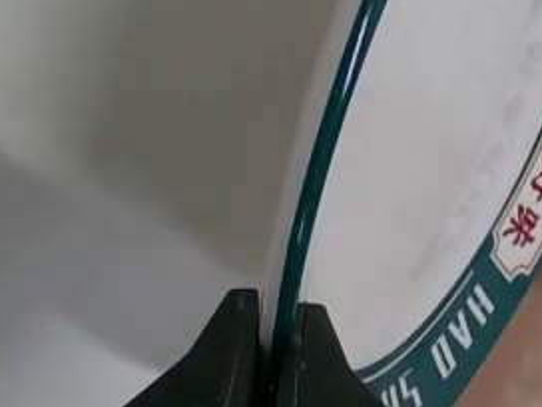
The camera depth at pixel (391, 302) is 218 mm.
From where the picture was taken, pixel (433, 48) is about 195 mm away.
The camera depth at pixel (385, 74) is 180 mm.
